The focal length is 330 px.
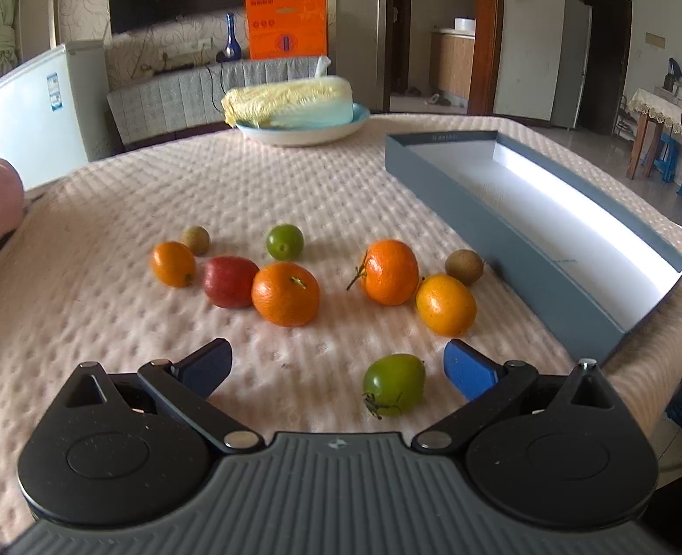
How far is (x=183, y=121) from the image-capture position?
1454 mm

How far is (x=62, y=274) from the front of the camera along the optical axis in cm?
21.5

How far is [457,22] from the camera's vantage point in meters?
2.354

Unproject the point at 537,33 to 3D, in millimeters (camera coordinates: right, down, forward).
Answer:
(1709, -2074, 1829)

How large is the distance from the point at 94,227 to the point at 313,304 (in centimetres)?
27.3

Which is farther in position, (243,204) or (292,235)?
(243,204)

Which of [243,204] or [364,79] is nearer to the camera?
[243,204]

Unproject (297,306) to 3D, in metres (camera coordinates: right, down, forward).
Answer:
(-0.023, 0.015, 0.174)

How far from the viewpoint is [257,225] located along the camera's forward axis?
0.269 metres

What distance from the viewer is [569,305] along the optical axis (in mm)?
157

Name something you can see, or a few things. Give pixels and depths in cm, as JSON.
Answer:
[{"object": "counter", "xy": [120, 202], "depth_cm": 31.1}, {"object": "green tomato", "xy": [394, 383], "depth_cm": 13.6}]

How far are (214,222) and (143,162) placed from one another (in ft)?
0.850

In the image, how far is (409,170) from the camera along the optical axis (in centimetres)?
30.2

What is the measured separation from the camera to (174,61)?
1504 mm

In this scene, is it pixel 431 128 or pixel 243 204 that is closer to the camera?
pixel 243 204

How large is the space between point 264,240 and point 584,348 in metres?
0.240

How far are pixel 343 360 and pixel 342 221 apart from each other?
0.450 ft

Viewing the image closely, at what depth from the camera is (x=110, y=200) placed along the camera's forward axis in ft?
1.031
